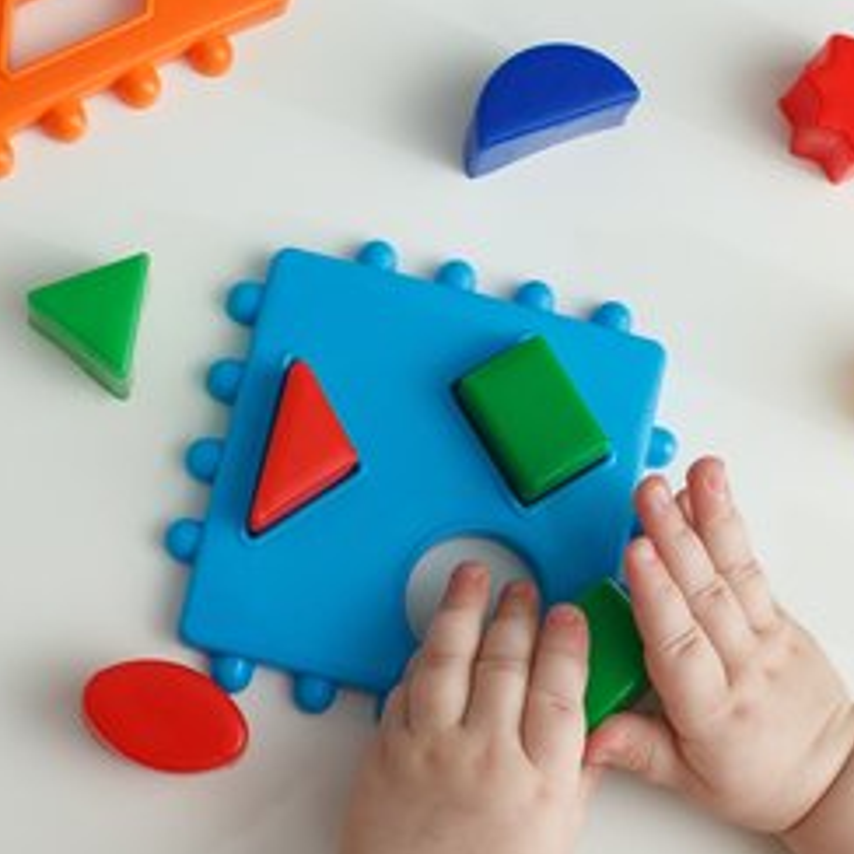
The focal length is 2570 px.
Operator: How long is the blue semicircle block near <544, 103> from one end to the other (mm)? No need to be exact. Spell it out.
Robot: forty-seven millimetres
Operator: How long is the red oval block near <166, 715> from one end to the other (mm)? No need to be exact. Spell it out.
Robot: forty-two millimetres
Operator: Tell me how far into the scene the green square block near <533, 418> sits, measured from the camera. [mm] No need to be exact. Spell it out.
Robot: six hundred seventy millimetres
